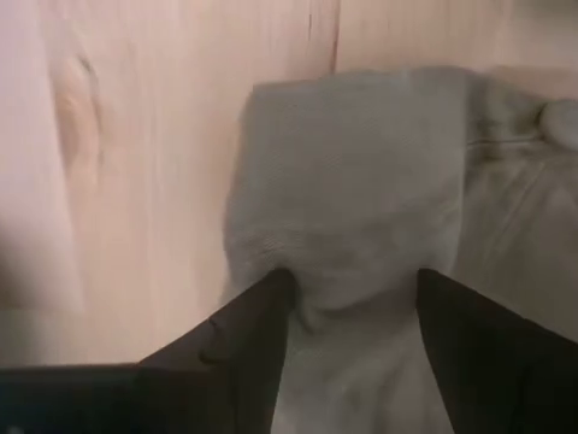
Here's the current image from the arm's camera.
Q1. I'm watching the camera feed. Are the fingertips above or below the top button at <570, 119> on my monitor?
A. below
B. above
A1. A

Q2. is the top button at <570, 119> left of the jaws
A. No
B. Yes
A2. A

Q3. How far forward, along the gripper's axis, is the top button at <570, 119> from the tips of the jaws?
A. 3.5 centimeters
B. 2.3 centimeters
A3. B

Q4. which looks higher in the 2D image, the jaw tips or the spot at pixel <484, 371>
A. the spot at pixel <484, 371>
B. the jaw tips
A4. B

